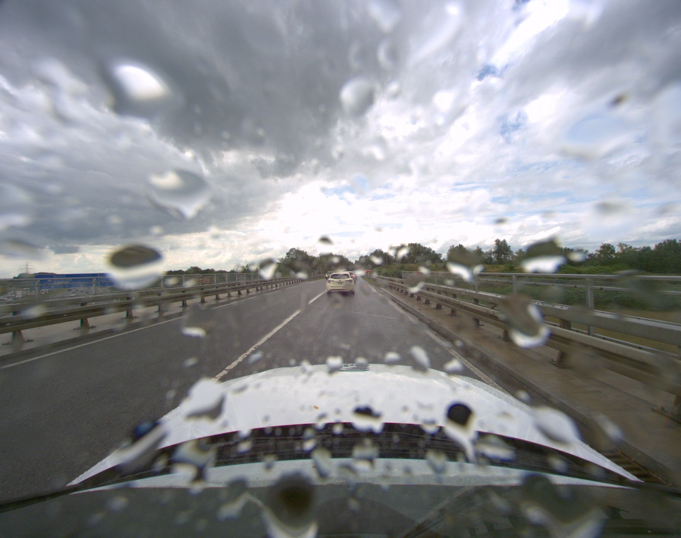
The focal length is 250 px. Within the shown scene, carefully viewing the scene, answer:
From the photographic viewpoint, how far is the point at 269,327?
6879mm

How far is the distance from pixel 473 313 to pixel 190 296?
10.7 m

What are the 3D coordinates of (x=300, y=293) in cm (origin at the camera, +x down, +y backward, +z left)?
(179, -1813, 320)

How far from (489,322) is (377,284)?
2050cm

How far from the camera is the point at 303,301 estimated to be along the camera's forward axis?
12.6m

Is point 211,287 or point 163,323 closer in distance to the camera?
point 163,323

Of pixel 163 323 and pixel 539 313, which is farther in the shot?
pixel 163 323

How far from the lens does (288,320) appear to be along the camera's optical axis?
25.7 feet

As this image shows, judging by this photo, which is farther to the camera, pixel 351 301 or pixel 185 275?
pixel 185 275

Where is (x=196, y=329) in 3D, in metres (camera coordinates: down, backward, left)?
(1.62, -6.75, 3.94)

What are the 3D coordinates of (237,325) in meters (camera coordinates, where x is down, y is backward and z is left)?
(1.64, -7.31, 3.10)

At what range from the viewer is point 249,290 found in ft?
65.6

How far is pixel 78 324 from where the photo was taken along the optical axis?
725cm

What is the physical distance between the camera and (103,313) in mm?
6968

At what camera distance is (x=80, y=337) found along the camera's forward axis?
5.89m

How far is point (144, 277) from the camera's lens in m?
12.6

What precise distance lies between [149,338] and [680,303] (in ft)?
328

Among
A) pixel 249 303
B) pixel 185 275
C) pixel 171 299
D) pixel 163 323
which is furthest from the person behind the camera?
pixel 185 275

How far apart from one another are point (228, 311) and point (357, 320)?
522cm

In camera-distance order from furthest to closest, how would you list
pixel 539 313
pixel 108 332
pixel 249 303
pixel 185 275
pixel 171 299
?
pixel 185 275 → pixel 249 303 → pixel 171 299 → pixel 108 332 → pixel 539 313

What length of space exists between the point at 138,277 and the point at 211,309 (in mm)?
4997

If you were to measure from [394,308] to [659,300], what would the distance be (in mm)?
92895

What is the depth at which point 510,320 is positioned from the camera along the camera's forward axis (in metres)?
4.58
